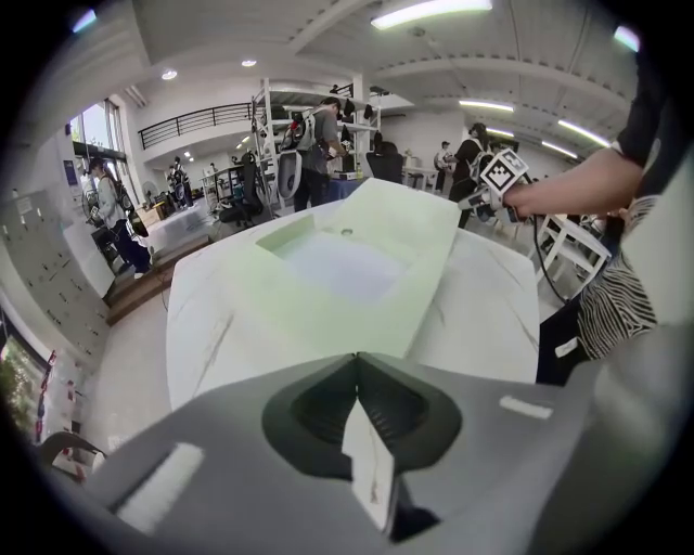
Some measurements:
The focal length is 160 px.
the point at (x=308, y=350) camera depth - 7in.
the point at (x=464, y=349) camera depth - 6in.
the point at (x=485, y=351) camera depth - 6in.
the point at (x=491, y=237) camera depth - 79in.
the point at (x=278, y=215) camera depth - 94in.
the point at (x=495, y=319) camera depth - 8in.
